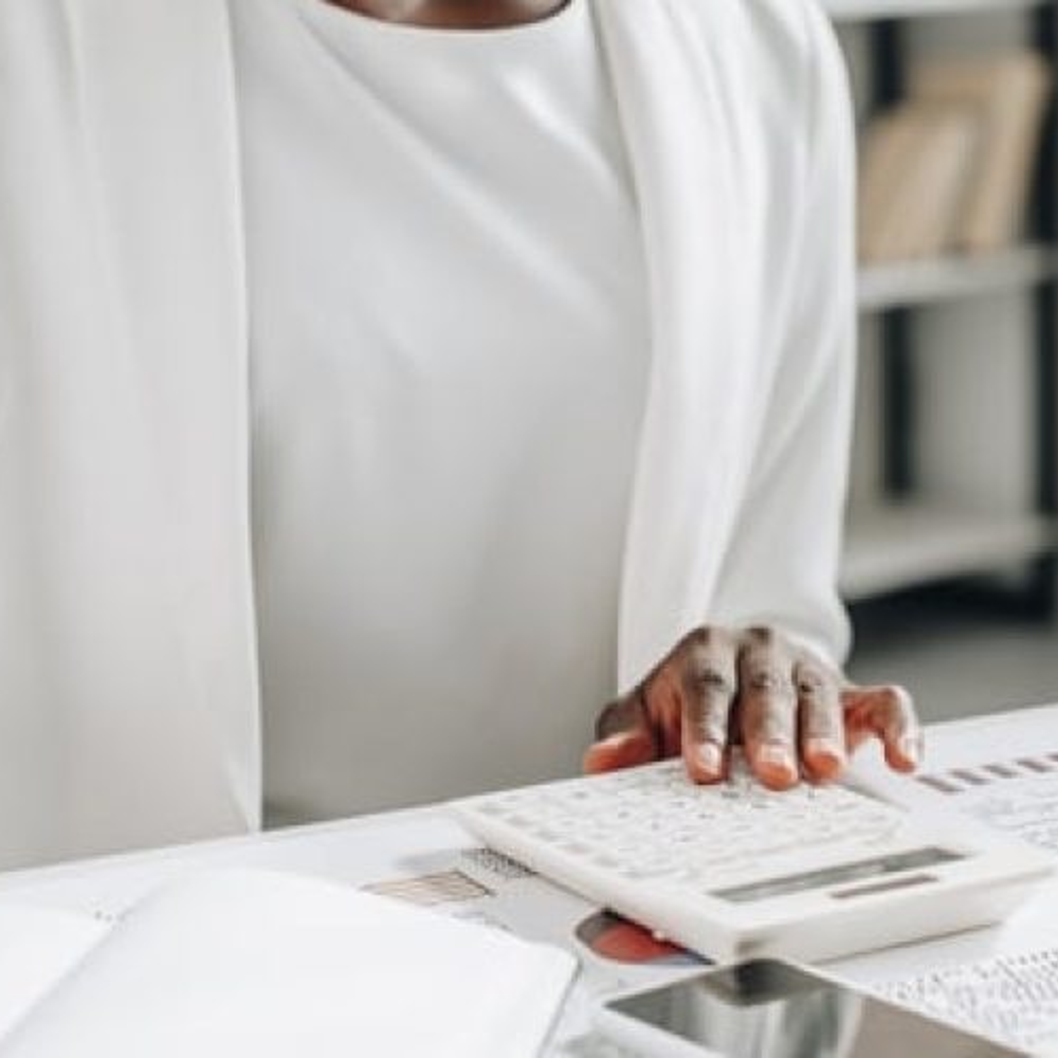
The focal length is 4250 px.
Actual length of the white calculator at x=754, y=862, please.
about 0.6 feet
